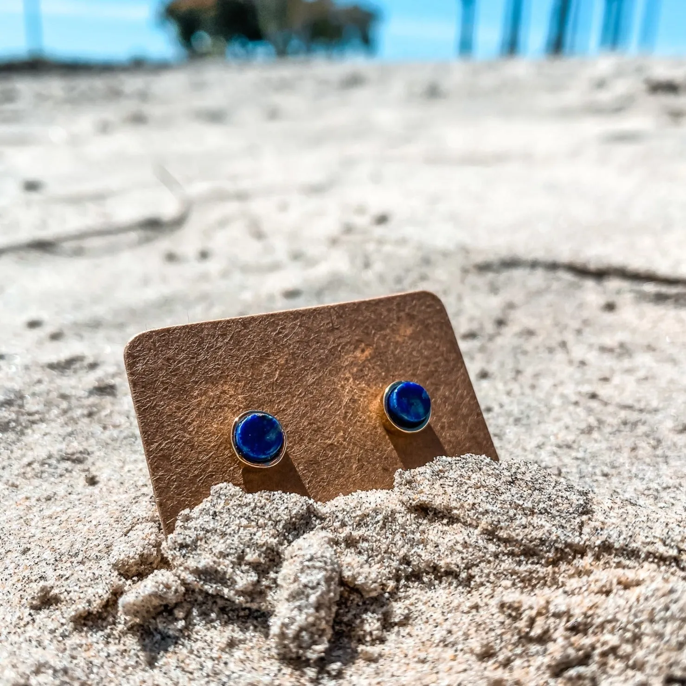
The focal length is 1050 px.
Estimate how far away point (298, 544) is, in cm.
13.4
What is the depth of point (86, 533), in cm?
14.7
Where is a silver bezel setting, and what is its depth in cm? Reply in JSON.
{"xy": [236, 447], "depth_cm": 14.0}
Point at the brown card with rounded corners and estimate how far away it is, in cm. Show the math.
Pixel: (302, 396)
Opposite edges: (138, 415), (467, 379)
Span in pixels = sqrt((467 - 138)^2 + (415 - 379)^2) = 331 px
Actual span: about 4.7 cm
Depth = focal length * actual span / span in pixels = 1050 * 4.7 / 331 = 14.9 cm
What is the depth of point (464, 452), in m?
0.154
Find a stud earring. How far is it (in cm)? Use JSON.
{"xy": [258, 439], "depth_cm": 14.0}
